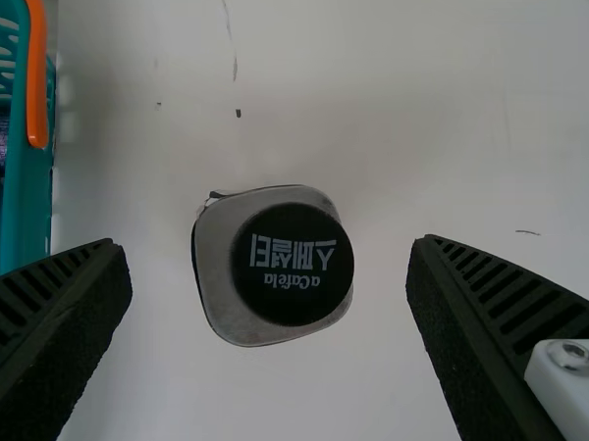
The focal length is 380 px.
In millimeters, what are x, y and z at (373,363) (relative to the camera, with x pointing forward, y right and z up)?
(286, 59, -106)

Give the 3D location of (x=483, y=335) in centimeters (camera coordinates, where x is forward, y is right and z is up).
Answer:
(7.7, 3.8, -2.3)

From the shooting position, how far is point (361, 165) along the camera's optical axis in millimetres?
301

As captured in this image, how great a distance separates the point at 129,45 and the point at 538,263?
36.9 centimetres

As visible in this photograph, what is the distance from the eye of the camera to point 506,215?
0.319 meters

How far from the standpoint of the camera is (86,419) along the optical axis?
249mm

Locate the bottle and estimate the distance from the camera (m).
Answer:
(293, 296), 0.114 m

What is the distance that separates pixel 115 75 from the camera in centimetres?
27.6

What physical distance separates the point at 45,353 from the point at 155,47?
0.872 ft

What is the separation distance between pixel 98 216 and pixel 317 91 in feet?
0.612

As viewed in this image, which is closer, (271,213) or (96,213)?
(271,213)

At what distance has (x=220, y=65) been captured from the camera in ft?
0.951

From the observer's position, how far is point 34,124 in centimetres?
20.4

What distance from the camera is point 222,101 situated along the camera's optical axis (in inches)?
11.31

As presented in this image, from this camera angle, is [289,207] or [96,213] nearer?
[289,207]

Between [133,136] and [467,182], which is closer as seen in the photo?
[133,136]

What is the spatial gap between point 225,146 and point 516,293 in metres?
0.235

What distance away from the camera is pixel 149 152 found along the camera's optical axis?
27.4cm
